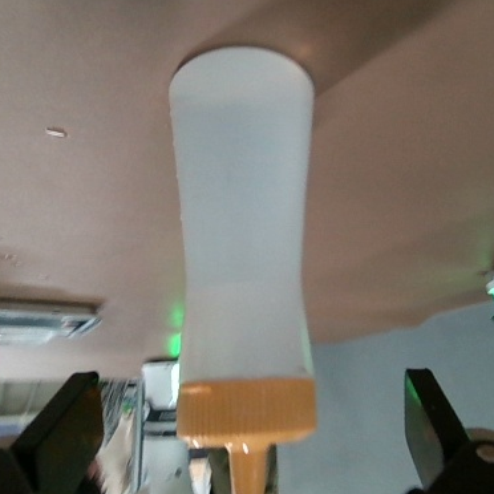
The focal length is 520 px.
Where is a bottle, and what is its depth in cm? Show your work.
Location: (242, 254)
Endpoints: (186, 276), (302, 275)
Size in pixels = sqrt((302 - 186)^2 + (276 - 275)^2) = 116 px
Actual size: about 4.9 cm
Depth = focal length * actual size / size in pixels = 520 * 4.9 / 116 = 22.0 cm
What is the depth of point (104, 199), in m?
0.38
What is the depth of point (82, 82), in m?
0.25
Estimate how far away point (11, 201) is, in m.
0.37
